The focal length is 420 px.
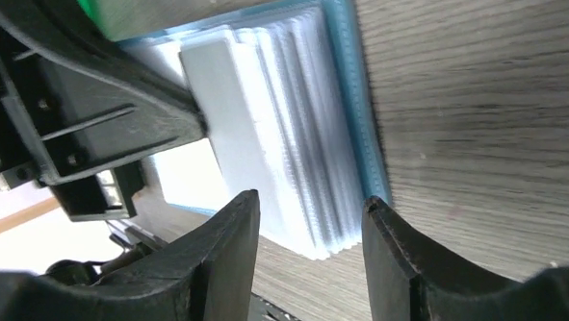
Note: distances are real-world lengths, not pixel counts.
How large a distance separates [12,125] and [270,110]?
0.468ft

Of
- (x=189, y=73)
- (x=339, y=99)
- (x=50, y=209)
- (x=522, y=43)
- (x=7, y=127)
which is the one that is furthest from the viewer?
(x=50, y=209)

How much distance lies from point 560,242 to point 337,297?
0.467 ft

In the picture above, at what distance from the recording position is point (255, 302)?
13.95 inches

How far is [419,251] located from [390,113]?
7.0 centimetres

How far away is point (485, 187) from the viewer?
5.03 inches

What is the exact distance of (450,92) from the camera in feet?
0.405

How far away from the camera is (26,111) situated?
0.655ft

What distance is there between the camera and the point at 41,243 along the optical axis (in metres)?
0.789

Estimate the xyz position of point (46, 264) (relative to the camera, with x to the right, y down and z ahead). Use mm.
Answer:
(-424, 187, 782)

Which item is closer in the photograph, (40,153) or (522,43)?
(522,43)

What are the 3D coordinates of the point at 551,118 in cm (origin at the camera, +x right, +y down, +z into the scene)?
(7.0, -1.1, 10.3)

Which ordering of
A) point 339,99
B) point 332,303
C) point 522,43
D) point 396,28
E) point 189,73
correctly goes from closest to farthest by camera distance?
point 522,43
point 396,28
point 339,99
point 189,73
point 332,303

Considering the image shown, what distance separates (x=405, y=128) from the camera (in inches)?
5.66

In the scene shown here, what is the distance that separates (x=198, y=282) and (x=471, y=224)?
102mm

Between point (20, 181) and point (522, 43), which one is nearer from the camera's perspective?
point (522, 43)

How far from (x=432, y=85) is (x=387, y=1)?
0.030m

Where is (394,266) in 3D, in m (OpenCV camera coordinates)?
(0.022, 0.021, 0.083)

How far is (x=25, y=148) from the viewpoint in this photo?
21.4cm

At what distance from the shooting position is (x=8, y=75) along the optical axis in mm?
196

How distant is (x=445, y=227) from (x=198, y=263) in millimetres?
101

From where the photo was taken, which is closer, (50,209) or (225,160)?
(225,160)

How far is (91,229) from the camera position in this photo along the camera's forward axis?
830 mm
